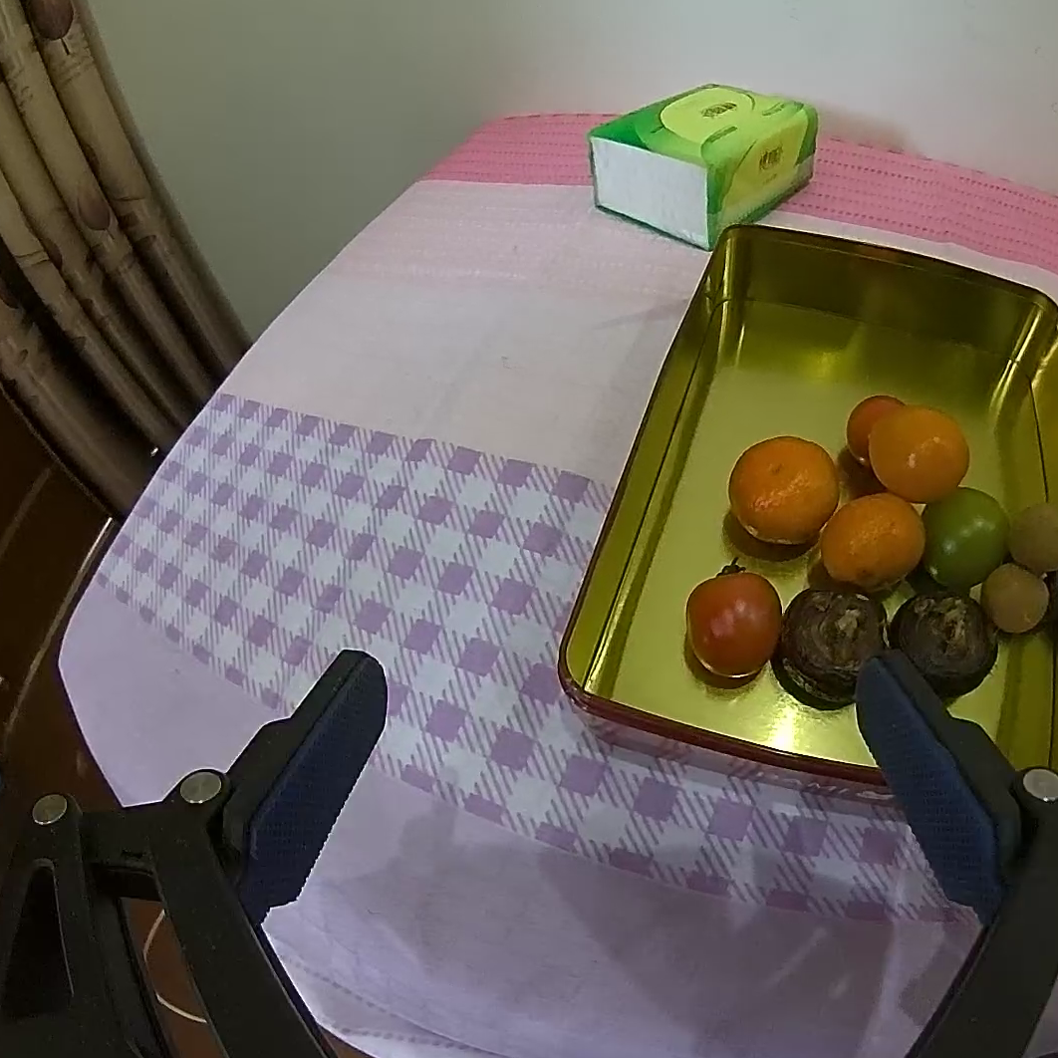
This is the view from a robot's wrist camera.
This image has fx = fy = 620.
Input: To help a person at the camera spot the green fruit @ column 964, row 529, should I tell them it's left or right of the green tissue pack?
Output: right
Input: Assuming the lens faces north, is the green tissue pack east or west of the green fruit @ column 964, row 529?
Output: west
Input: If paint floods the photo upward from the bottom, does the red tomato @ column 732, row 615 stay clear of it longer than the green tissue pack?
Output: no
Input: If the image were rotated 180 degrees, which side would the tray @ column 793, row 327 be on, left or right?
Output: left
